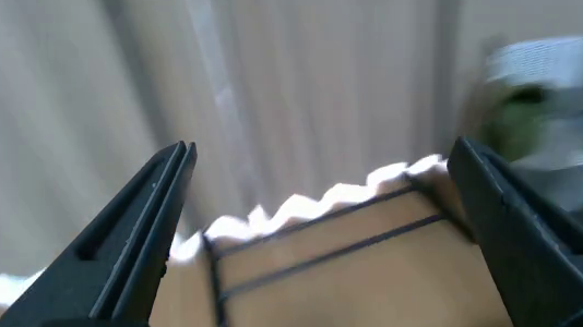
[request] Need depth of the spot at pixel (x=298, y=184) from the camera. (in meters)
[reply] Approximately 1.233 meters.
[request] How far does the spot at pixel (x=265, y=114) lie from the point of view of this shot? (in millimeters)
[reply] It's roughly 1080 millimeters from the lens.
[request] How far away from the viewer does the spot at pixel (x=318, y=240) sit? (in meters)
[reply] Looks like 1.140 meters.
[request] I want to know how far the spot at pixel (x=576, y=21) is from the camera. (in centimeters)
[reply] It's 115.5 centimeters away.
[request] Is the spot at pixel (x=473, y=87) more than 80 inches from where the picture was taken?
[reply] no
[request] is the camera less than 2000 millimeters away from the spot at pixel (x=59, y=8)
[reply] yes
